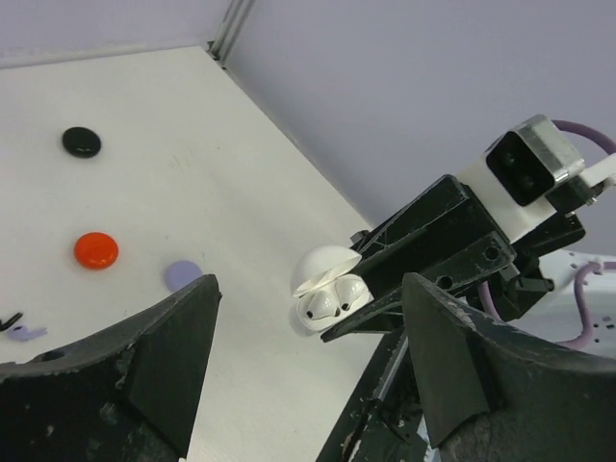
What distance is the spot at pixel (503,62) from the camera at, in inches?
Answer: 24.7 inches
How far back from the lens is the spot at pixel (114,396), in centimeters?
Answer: 7.0 centimeters
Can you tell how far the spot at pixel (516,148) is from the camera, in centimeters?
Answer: 21.8 centimeters
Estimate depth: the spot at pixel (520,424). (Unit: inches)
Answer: 2.5 inches
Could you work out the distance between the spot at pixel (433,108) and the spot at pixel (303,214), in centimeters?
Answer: 32.2 centimeters
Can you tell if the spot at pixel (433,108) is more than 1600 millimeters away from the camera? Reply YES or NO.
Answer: NO
